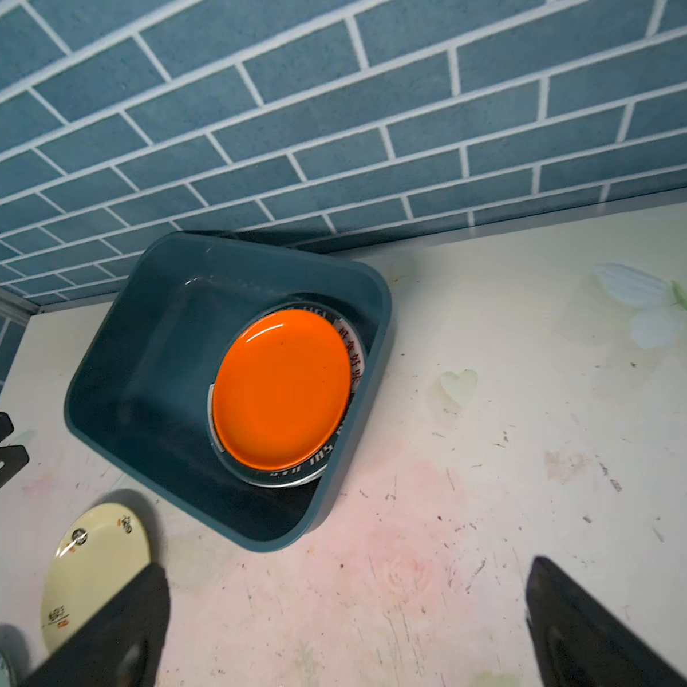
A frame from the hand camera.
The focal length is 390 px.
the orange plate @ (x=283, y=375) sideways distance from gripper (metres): left by 0.058
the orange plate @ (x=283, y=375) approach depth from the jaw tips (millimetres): 286
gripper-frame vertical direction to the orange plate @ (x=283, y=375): down
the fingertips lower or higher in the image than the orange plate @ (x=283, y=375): lower
